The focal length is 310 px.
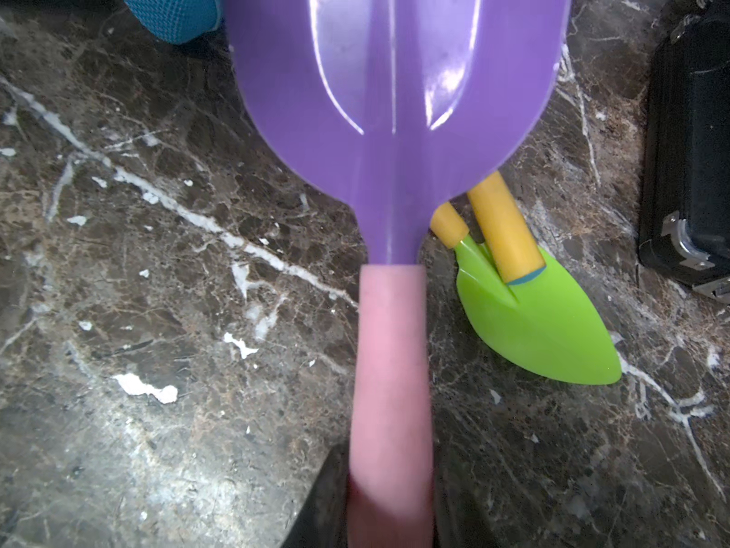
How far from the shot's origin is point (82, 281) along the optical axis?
0.553ft

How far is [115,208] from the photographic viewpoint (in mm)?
181

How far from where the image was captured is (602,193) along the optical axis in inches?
8.57

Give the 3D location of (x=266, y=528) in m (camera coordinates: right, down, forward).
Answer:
(-0.046, 0.112, 0.145)

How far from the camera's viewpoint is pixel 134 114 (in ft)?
0.649

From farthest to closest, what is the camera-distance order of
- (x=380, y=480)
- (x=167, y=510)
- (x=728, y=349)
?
(x=728, y=349) → (x=167, y=510) → (x=380, y=480)

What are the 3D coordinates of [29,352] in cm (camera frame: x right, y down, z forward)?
(-15.9, 3.5, 15.8)

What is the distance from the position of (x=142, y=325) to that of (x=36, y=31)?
18.9cm

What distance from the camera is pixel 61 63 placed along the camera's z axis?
0.203 metres

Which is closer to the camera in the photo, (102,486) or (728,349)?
(102,486)

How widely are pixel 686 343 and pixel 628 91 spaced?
0.652 feet

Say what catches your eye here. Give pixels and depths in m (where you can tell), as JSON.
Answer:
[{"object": "purple scoop", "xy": [394, 95]}, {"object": "green trowel", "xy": [535, 323], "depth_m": 0.177}]

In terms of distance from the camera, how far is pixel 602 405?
0.175 metres

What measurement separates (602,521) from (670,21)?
0.411m

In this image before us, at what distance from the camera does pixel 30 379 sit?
0.155 metres

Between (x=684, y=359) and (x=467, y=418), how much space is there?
158 mm

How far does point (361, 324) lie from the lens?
0.251 feet

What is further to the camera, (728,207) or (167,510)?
(728,207)
